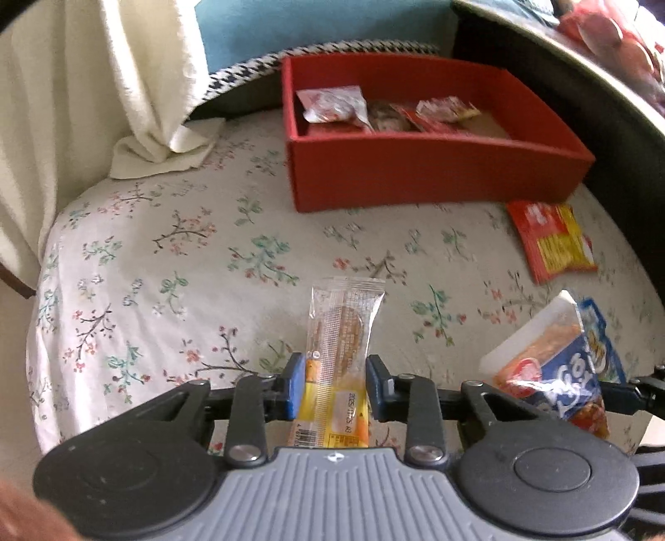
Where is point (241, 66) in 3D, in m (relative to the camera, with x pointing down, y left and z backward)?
(-0.224, 0.093, -0.243)

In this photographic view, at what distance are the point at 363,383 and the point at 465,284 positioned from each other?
0.116 m

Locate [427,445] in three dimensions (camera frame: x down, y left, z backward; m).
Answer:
(0.036, -0.022, -0.063)

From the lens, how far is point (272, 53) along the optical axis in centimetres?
25.0

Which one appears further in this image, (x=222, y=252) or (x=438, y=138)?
(x=222, y=252)

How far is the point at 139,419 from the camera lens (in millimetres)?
67

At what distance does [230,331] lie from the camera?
188mm

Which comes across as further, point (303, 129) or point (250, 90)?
point (250, 90)

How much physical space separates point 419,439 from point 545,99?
413 mm

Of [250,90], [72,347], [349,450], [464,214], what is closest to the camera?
[349,450]

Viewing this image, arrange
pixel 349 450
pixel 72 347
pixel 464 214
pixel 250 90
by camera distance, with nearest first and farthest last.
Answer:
1. pixel 349 450
2. pixel 72 347
3. pixel 464 214
4. pixel 250 90

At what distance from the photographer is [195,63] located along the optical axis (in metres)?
0.191

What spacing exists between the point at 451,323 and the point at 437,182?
107 mm

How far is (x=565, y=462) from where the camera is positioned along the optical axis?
0.047 meters

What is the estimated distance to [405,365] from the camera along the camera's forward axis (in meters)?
0.183

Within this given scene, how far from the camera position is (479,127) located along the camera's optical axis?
30.7 centimetres

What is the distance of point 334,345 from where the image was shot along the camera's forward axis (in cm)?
14.9

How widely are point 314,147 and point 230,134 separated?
0.172 meters

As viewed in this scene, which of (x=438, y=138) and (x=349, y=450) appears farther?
(x=438, y=138)

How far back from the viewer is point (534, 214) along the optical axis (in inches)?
8.91

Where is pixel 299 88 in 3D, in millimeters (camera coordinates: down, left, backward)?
(-223, 39, -291)

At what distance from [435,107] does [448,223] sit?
0.134 metres

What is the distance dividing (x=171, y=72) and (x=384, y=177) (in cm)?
20.6
